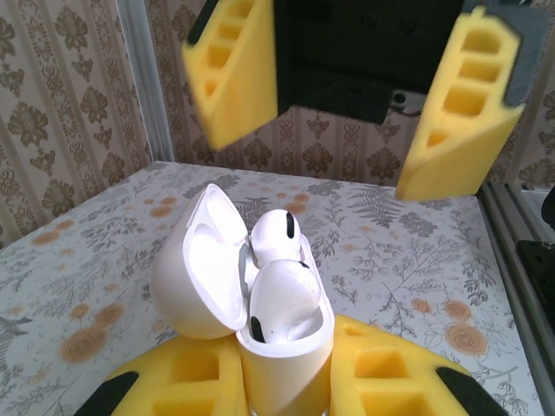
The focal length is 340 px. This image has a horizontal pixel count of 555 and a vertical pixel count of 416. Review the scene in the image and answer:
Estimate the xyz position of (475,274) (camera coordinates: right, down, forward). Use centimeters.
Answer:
(25.1, 8.4, 43.0)

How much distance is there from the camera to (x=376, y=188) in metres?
0.652

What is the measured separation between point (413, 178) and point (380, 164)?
0.639 meters

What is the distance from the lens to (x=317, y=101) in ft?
0.586

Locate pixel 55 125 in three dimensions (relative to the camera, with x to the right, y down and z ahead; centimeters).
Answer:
(-40.0, -14.9, 59.6)

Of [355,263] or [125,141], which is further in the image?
[125,141]

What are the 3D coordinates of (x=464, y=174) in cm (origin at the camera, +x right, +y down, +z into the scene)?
(5.6, -1.0, 10.3)

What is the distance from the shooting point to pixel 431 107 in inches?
3.89

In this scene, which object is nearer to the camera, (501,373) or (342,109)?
(342,109)

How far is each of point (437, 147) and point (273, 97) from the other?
0.089 m

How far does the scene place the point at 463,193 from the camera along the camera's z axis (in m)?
0.110

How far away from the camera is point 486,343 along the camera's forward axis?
0.339m

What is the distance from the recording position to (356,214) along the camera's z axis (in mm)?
572

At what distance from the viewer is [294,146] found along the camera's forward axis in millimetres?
750

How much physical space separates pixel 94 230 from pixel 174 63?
413mm

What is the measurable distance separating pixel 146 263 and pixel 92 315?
0.101 m

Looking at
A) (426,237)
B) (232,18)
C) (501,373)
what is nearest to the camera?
(232,18)

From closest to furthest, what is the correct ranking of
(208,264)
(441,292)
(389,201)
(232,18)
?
(208,264)
(232,18)
(441,292)
(389,201)

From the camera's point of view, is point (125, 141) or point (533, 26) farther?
point (125, 141)

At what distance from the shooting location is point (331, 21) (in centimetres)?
14.8

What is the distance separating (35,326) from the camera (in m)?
0.381

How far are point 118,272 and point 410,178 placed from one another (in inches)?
18.01

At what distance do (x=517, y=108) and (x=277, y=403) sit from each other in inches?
3.90
